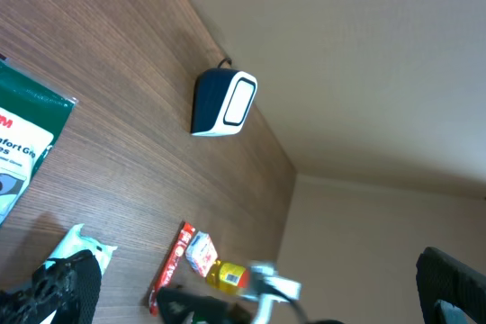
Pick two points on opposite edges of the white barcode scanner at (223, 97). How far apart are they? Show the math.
True size ~ 10.3 cm
Edges: (194, 94), (252, 101)
Size in the image = sqrt((252 - 194)**2 + (101 - 94)**2) = 58 px
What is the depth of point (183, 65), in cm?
47.5
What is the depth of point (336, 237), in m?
1.030
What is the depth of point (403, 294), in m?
0.901
